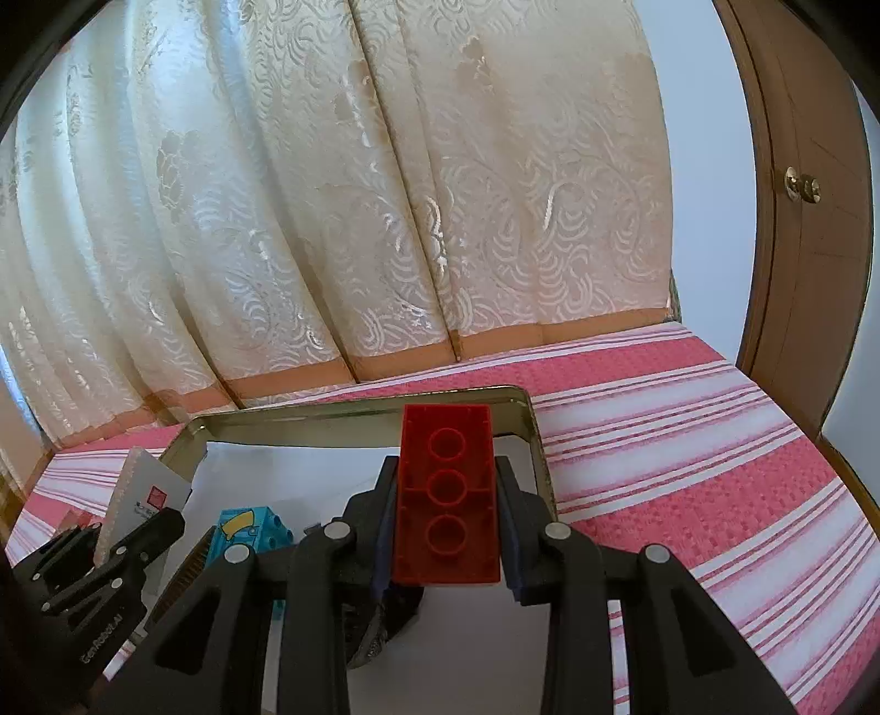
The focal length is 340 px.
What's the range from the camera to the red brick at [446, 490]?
10.4 centimeters
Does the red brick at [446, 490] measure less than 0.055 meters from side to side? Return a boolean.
true
